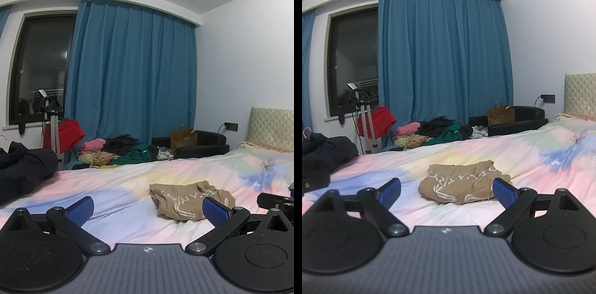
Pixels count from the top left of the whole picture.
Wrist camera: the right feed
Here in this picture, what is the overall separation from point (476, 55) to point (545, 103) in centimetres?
101.0

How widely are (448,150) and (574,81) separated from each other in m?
1.328

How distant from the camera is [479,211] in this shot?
1.273 ft

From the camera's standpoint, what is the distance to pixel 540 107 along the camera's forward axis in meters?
1.722

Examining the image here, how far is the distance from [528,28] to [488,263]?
7.491 feet

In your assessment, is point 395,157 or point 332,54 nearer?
point 395,157

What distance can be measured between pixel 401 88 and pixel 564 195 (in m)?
1.921

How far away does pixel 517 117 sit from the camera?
72.82 inches

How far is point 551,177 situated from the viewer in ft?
1.494

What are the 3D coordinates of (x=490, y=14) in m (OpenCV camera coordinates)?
(0.587, -1.814, 1.732)

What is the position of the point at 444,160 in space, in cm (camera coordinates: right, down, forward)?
(-1.8, 5.8, 70.3)

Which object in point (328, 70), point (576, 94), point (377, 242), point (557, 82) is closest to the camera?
point (377, 242)

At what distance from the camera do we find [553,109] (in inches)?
61.34

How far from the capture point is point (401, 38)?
1.627m

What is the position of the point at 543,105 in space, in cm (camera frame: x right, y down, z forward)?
(108.6, -46.5, 166.7)

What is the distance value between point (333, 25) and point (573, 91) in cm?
321.7

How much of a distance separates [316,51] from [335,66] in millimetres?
484

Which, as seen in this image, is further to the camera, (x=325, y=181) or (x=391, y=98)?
(x=391, y=98)

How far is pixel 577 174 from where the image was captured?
41.7cm

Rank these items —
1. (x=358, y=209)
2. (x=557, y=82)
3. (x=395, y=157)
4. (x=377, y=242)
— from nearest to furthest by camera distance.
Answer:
(x=377, y=242) < (x=358, y=209) < (x=395, y=157) < (x=557, y=82)

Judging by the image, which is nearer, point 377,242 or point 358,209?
point 377,242

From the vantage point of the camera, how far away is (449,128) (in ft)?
5.266

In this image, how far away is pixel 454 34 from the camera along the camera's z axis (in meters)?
1.728
